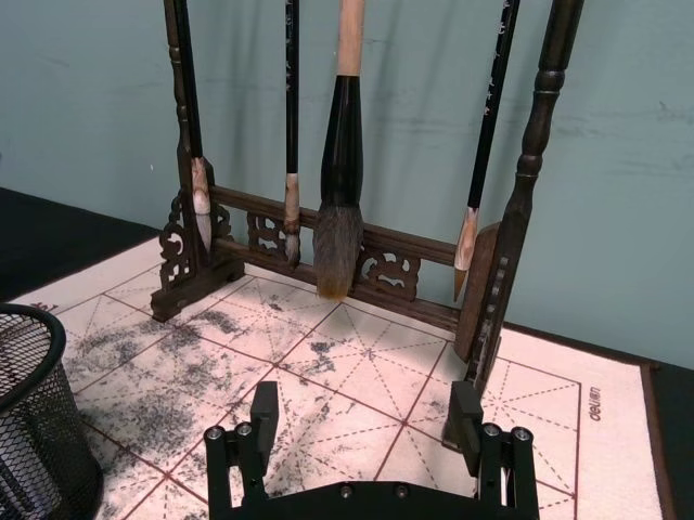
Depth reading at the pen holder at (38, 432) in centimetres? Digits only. 17.1
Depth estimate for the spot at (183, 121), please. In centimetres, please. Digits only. 32.0
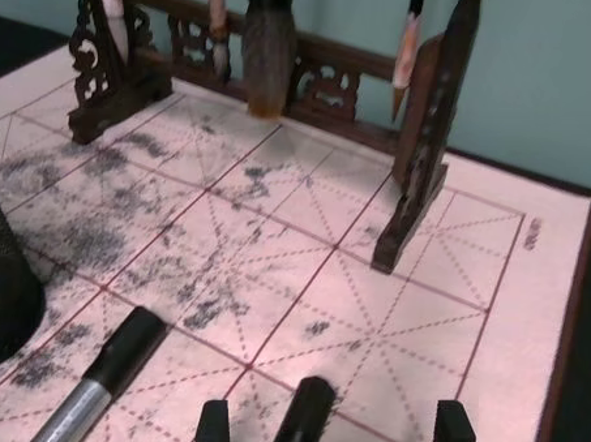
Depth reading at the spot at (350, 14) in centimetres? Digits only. 40.8
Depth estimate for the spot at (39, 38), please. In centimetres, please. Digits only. 53.0
